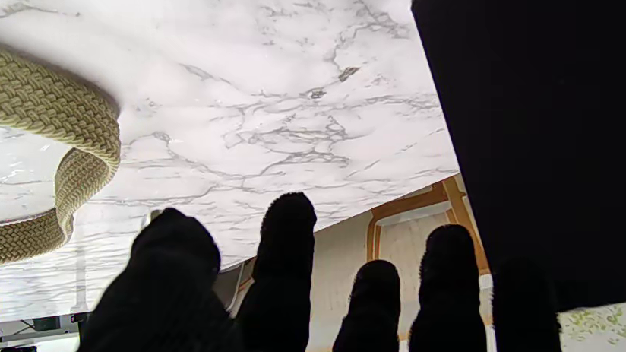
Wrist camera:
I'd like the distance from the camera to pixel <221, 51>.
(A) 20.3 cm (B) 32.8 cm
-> A
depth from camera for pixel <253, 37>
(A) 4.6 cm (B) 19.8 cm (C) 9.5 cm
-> B
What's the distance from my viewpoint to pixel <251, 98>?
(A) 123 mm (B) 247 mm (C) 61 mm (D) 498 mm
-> B
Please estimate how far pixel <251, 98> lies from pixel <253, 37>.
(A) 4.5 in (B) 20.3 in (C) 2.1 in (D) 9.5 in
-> C
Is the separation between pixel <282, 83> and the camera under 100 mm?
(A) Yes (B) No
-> B
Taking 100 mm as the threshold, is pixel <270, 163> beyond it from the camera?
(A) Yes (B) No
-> A
